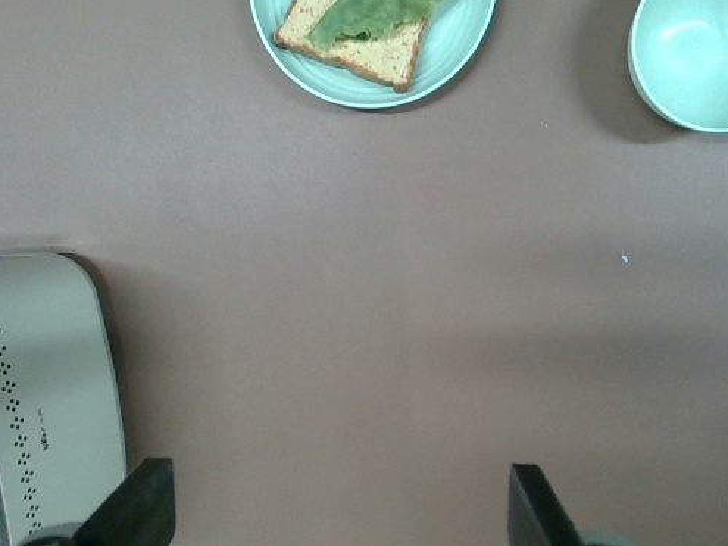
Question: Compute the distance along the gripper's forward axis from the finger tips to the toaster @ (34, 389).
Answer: 9.7 inches

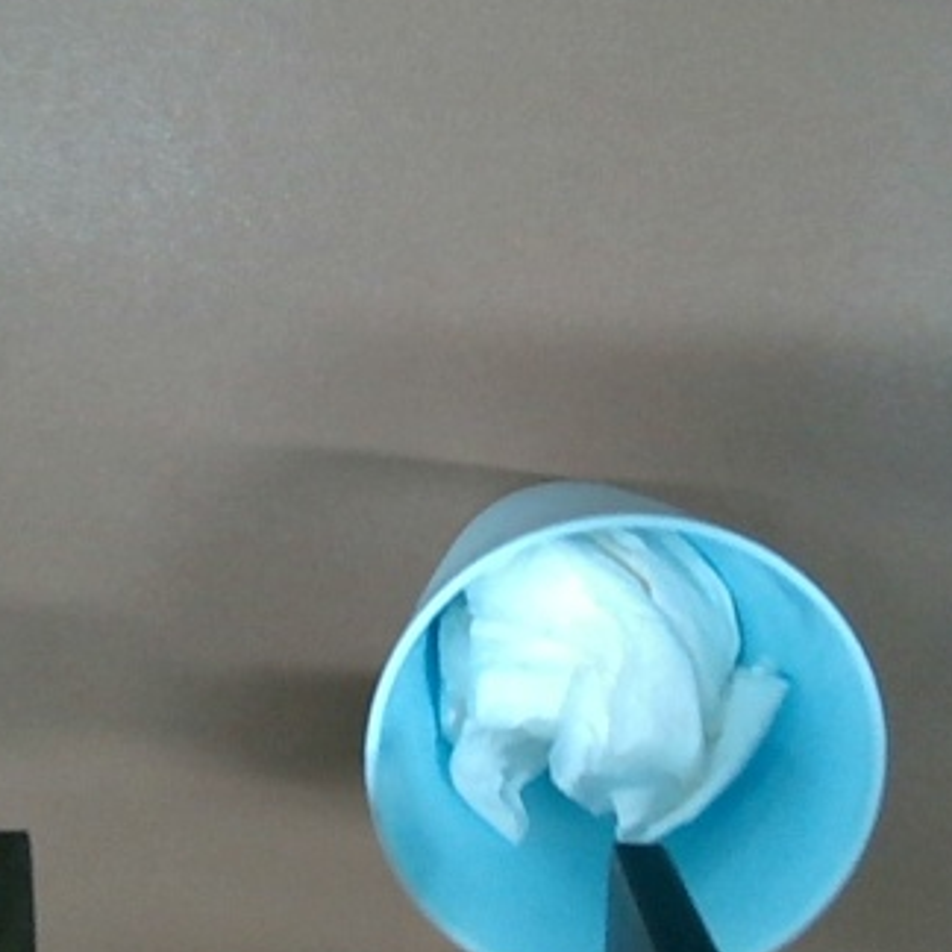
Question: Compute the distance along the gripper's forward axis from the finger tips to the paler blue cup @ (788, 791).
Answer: 1.1 inches

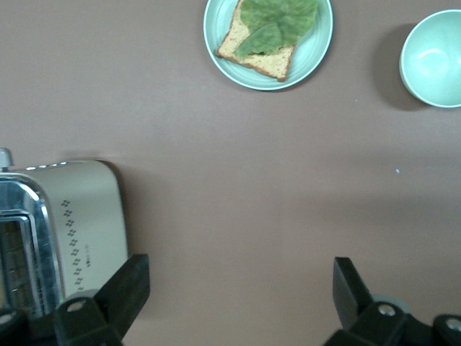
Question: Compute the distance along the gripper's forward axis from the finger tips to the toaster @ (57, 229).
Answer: 8.5 inches

